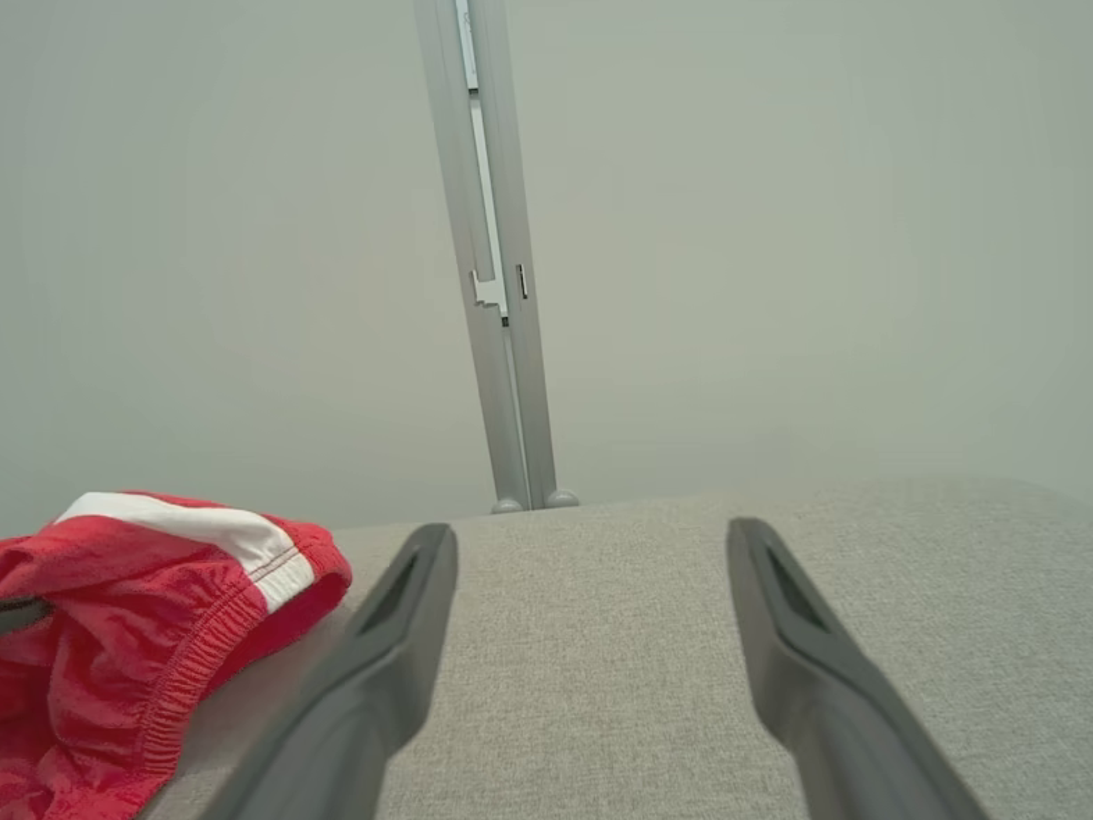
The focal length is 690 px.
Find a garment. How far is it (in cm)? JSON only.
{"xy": [187, 584], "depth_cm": 26.4}
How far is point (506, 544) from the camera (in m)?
0.449
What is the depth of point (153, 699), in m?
0.261
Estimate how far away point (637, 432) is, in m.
0.787
